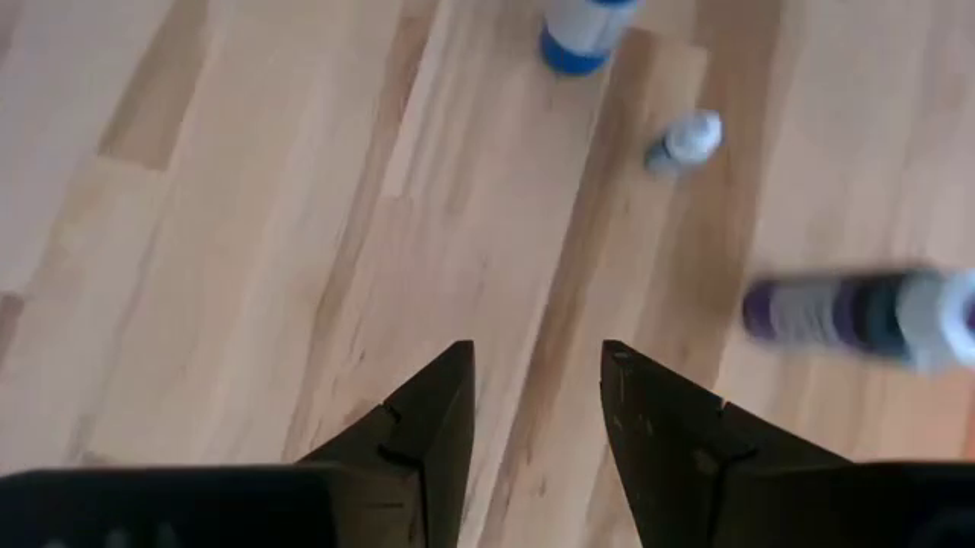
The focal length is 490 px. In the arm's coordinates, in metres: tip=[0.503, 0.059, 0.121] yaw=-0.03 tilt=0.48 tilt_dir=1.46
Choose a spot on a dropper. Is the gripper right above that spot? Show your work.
Dropper: at (684, 140)
Going straight down, the gripper lands at: (507, 346)
Gap right in the picture: about 0.069 m
Gap up in the picture: about 0.082 m
Picture right, in the arm's axes = (cos(yaw), sin(yaw)) = (cos(-0.03), sin(-0.03)) = (1.000, -0.030)
Picture up, in the arm's axes = (-sin(yaw), cos(yaw)) = (0.030, 1.000)
Move = gap right * picture right + gap up * picture up = 0.069 * (1.000, -0.030) + 0.082 * (0.030, 1.000) = (0.071, 0.080) m
Target = tip + move = (0.503, 0.059) + (0.071, 0.080) = (0.574, 0.139) m
Distance to move = sqrt(0.071^2 + 0.080^2) = 0.107 m
Lined up (within 0.02 m)? 0.107 >= 0.02, so no
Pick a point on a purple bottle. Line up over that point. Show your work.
Purple bottle: at (853, 311)
Going straight down, the gripper lands at: (507, 346)
Gap right in the picture: about 0.114 m
Gap up in the picture: about 0.013 m
Picture right, in the arm's axes = (cos(yaw), sin(yaw)) = (cos(-0.03), sin(-0.03)) = (1.000, -0.030)
Picture up, in the arm's axes = (-sin(yaw), cos(yaw)) = (0.030, 1.000)
Move = gap right * picture right + gap up * picture up = 0.114 * (1.000, -0.030) + 0.013 * (0.030, 1.000) = (0.114, 0.010) m
Target = tip + move = (0.503, 0.059) + (0.114, 0.010) = (0.617, 0.069) m
Distance to move = sqrt(0.114^2 + 0.010^2) = 0.114 m
Lined up before the move (within 0.02 m)? 0.114 >= 0.02, so no
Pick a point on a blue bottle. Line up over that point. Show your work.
Blue bottle: at (579, 35)
Going straight down, the gripper lands at: (507, 346)
Gap right in the picture: about 0.026 m
Gap up in the picture: about 0.125 m
Picture right, in the arm's axes = (cos(yaw), sin(yaw)) = (cos(-0.03), sin(-0.03)) = (1.000, -0.030)
Picture up, in the arm's axes = (-sin(yaw), cos(yaw)) = (0.030, 1.000)
Move = gap right * picture right + gap up * picture up = 0.026 * (1.000, -0.030) + 0.125 * (0.030, 1.000) = (0.030, 0.124) m
Target = tip + move = (0.503, 0.059) + (0.030, 0.124) = (0.533, 0.183) m
Distance to move = sqrt(0.030^2 + 0.124^2) = 0.128 m
Lined up before the move (within 0.02 m)? 0.128 >= 0.02, so no
